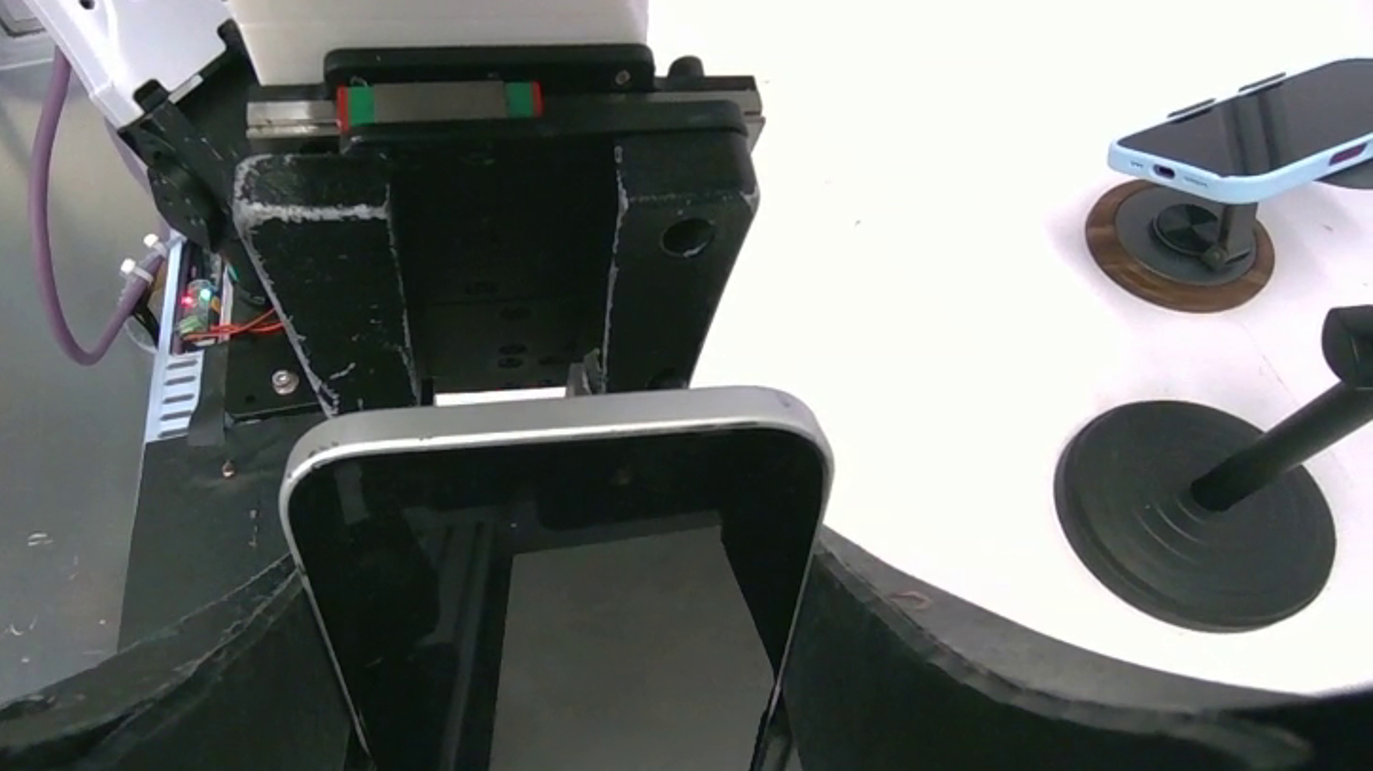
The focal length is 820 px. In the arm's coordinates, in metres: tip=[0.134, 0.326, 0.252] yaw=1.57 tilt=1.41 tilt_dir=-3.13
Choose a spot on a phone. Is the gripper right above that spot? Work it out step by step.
Phone: pixel (551, 548)
Going straight down, the gripper lands at: (606, 740)
Error right in the image ≈ 0.001 m
Error up in the image ≈ -0.019 m, after correcting for the viewing angle (in raw pixels, the point is above the landing spot)
Image right, in the arm's axes = (cos(yaw), sin(yaw)) = (cos(1.57), sin(1.57)) = (0.001, 1.000)
Image up, in the arm's axes = (-sin(yaw), cos(yaw)) = (-1.000, 0.001)
Move = error right * image right + error up * image up = 0.001 * (0.001, 1.000) + (-0.019) * (-1.000, 0.001) = (0.019, 0.001) m
Goal = tip + move = (0.134, 0.326) + (0.019, 0.001) = (0.153, 0.327) m
Distance to move = sqrt(0.019^2 + 0.001^2) = 0.019 m
Lined up (within 0.02 m)? 0.019 < 0.02, so yes
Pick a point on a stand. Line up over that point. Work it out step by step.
Stand: pixel (1203, 539)
Going straight down, the gripper lands at: (606, 740)
Error right in the image ≈ 0.269 m
Error up in the image ≈ 0.077 m
Image right, in the arm's axes = (cos(yaw), sin(yaw)) = (cos(1.57), sin(1.57)) = (0.001, 1.000)
Image up, in the arm's axes = (-sin(yaw), cos(yaw)) = (-1.000, 0.001)
Move = error right * image right + error up * image up = 0.269 * (0.001, 1.000) + 0.077 * (-1.000, 0.001) = (-0.077, 0.269) m
Goal = tip + move = (0.134, 0.326) + (-0.077, 0.269) = (0.057, 0.595) m
Distance to move = sqrt((-0.077)^2 + 0.269^2) = 0.280 m
Already lined up (within 0.02 m)? 0.280 >= 0.02, so no
